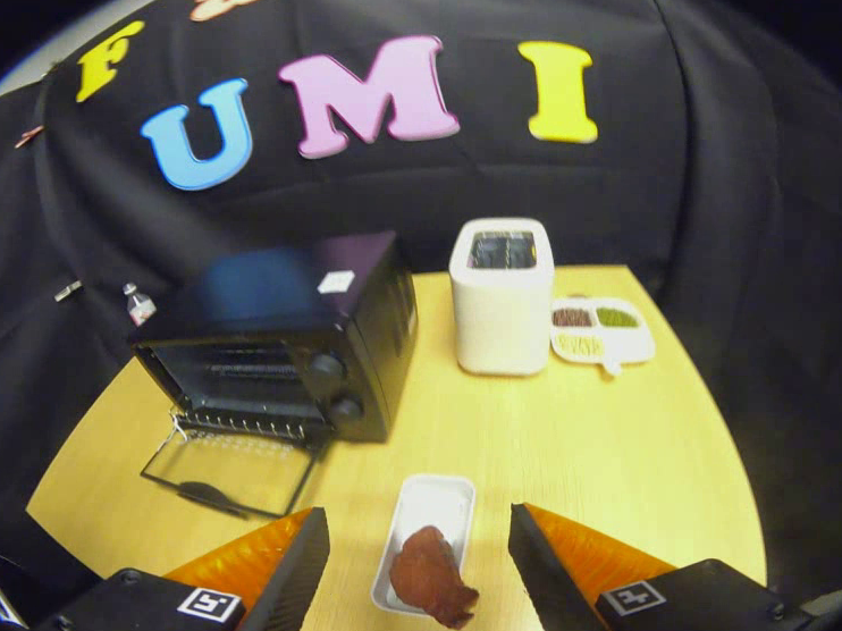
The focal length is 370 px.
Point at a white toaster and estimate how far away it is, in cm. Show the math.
Position in the image: (502, 294)
Edges: (453, 297), (554, 297)
Apparent span = 554 - 453 = 101 px
True span ≈ 11.8 cm
Depth = focal length * true span / apparent span = 370 * 11.8 / 101 = 43.2 cm
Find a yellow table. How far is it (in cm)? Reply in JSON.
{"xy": [584, 451], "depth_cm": 36.3}
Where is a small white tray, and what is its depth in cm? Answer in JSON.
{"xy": [435, 504], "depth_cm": 34.1}
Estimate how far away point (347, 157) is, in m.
0.695
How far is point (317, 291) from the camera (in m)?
0.364
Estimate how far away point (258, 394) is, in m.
0.510
